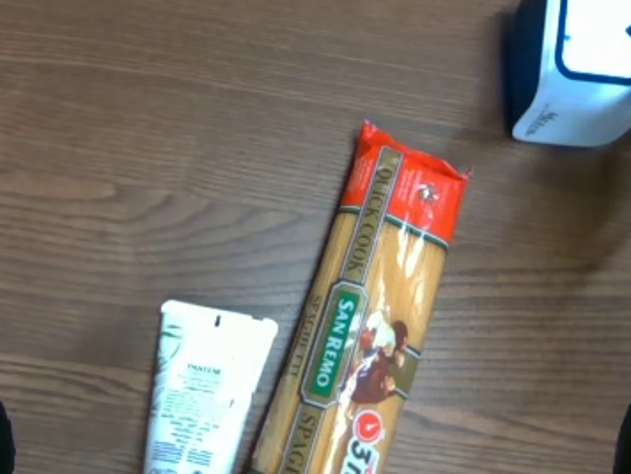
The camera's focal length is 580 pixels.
you're the gripper. is the cream tube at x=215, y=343 less than 18 centimetres from your fingertips? -> No.
